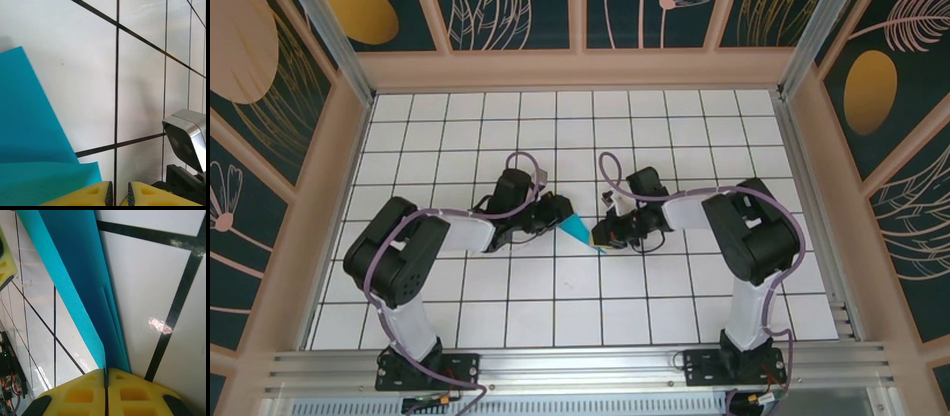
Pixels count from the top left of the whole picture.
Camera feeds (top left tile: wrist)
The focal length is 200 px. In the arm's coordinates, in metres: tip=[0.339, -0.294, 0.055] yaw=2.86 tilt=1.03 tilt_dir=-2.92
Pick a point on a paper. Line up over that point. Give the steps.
Paper: at (10, 148)
Going straight down, the gripper lands at: (65, 175)
Error right in the image ≈ -0.030 m
Error up in the image ≈ 0.021 m
Image right, in the arm's axes = (cos(yaw), sin(yaw)) = (cos(2.86), sin(2.86)) = (-0.961, 0.278)
Image up, in the arm's axes = (-sin(yaw), cos(yaw)) = (-0.278, -0.961)
Move = error right × image right + error up × image up = -0.030 × (-0.961, 0.278) + 0.021 × (-0.278, -0.961) = (0.023, -0.029) m
Goal = tip + move = (0.339, -0.294) + (0.023, -0.029) = (0.362, -0.323) m
Distance to move = √(0.023² + (-0.029)²) = 0.037 m
Lined up before moving (within 0.02 m)? 0.037 ≥ 0.02, so no
